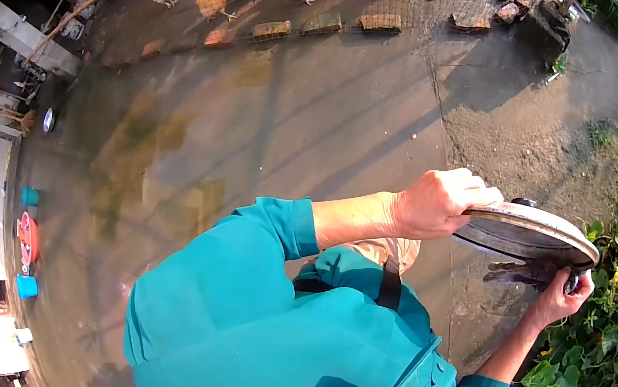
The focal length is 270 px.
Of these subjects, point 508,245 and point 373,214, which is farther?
point 508,245

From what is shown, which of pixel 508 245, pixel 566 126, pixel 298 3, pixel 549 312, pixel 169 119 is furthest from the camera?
pixel 169 119

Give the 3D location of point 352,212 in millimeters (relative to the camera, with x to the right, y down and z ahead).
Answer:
(49, 22, 300)

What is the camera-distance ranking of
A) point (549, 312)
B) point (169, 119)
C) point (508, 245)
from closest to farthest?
point (549, 312) < point (508, 245) < point (169, 119)

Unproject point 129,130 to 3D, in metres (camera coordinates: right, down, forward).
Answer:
(-1.376, -0.448, 1.692)

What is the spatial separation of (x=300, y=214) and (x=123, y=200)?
1894 millimetres

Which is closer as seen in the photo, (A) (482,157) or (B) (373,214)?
(B) (373,214)

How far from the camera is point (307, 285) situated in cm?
43.4

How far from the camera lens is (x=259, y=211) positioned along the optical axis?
320 mm

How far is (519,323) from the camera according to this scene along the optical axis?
286 millimetres

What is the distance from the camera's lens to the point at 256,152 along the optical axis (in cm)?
141.2

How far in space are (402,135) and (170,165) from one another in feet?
4.48

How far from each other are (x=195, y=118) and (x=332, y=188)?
38.77 inches

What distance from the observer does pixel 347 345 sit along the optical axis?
17.6 cm

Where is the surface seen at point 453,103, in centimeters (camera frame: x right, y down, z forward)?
(71.4, -44.8, 116.3)

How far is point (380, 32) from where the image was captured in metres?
1.29

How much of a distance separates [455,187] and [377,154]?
1022 millimetres

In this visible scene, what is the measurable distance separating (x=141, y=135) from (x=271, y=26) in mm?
1175

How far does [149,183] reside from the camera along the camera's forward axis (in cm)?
156.2

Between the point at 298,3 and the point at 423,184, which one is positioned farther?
the point at 298,3

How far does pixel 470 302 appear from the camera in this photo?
1.03m

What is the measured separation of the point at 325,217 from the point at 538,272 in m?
0.37

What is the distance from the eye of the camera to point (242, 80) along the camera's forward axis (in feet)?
4.88
